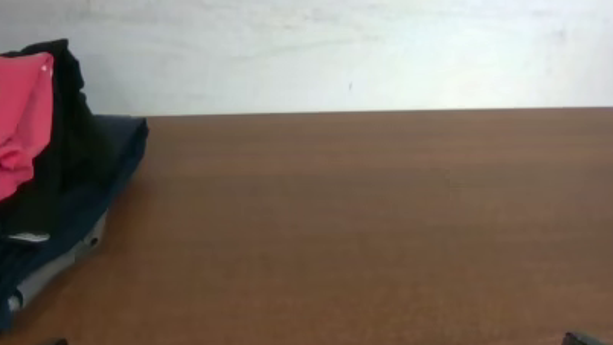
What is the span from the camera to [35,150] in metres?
0.373

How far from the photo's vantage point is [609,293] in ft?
1.155

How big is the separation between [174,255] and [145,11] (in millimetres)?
312

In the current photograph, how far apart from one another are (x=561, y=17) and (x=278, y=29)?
35.5 centimetres

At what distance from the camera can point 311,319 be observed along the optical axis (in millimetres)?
328

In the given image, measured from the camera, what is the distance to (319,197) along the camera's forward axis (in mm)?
459

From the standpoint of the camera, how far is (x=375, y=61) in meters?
0.615

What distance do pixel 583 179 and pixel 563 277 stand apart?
17.6cm

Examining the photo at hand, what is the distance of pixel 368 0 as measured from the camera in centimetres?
58.0

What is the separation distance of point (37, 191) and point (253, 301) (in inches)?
6.73

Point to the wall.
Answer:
(363,2)

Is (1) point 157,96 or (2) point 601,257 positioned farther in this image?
(1) point 157,96

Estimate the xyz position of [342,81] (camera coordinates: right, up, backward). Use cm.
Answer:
(4.5, 11.3, -62.2)

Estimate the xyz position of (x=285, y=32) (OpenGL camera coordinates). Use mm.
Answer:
(-24, 164, -589)

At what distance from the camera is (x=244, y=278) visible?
362mm

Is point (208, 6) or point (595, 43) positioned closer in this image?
point (208, 6)

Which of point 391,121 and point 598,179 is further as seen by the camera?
point 391,121

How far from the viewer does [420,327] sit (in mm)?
323
